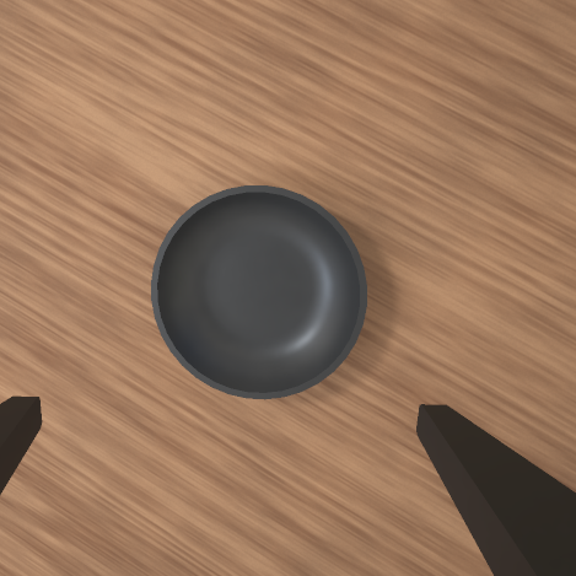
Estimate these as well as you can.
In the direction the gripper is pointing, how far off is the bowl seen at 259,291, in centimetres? 12.4 cm.
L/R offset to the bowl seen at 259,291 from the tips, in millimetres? 12 mm to the right.
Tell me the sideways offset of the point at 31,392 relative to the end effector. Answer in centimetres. 10.6 cm to the left.
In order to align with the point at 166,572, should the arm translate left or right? Left.
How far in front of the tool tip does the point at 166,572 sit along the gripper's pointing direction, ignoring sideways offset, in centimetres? 10.9 cm.
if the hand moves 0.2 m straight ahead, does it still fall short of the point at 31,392 No.
